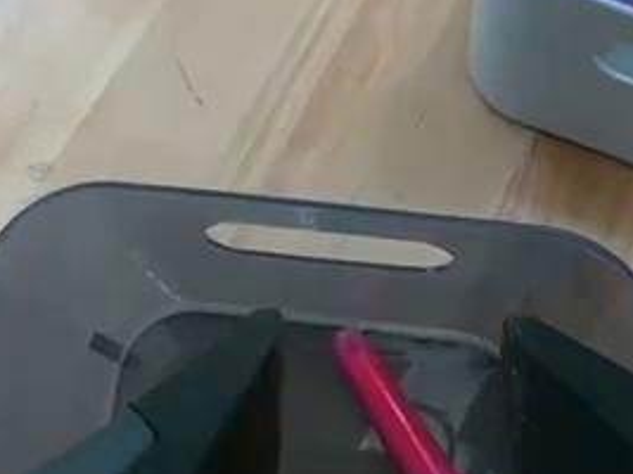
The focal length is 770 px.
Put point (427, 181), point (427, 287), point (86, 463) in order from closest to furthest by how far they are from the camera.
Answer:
point (86, 463)
point (427, 287)
point (427, 181)

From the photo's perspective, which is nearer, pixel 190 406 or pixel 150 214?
pixel 190 406

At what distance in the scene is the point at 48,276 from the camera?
0.581 feet

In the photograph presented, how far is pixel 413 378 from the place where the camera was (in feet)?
0.755

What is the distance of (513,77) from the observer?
232 mm

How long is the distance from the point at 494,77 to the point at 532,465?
0.551 feet

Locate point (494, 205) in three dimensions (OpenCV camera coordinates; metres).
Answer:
(0.058, -0.010, 0.249)

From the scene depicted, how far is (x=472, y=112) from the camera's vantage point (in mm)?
258

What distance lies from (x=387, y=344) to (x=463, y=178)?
6.1 cm

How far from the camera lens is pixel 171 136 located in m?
0.259

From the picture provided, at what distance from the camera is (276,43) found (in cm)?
26.8

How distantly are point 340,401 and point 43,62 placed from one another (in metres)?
0.155

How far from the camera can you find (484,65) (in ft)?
0.794

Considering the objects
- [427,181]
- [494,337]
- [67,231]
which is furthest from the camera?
[427,181]

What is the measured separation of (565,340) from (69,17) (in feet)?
0.761

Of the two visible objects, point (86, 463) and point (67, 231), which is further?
point (67, 231)

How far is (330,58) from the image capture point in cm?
26.6

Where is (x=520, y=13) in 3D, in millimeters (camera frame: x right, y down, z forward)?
(54, -59, 201)

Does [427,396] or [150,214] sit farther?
[427,396]

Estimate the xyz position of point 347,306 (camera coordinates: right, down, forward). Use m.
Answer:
(0.009, 0.020, 0.223)

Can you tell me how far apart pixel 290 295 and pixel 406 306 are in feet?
0.109

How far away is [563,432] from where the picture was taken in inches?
3.34

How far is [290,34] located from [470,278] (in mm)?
124
